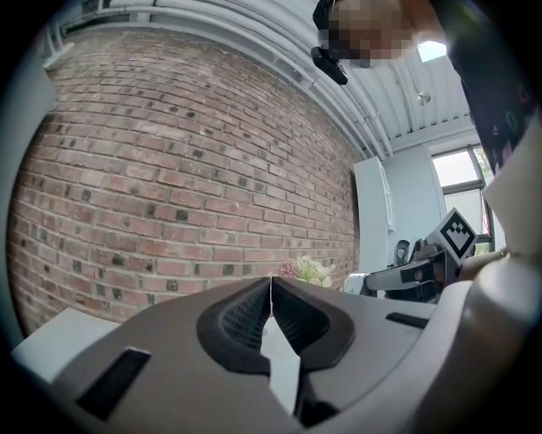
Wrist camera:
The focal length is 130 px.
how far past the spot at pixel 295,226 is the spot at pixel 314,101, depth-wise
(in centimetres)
43.9 cm
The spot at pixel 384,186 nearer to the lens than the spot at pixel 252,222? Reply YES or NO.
NO
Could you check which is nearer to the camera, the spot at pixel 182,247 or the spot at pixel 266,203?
the spot at pixel 182,247
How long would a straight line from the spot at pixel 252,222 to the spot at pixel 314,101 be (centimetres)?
154.2 cm
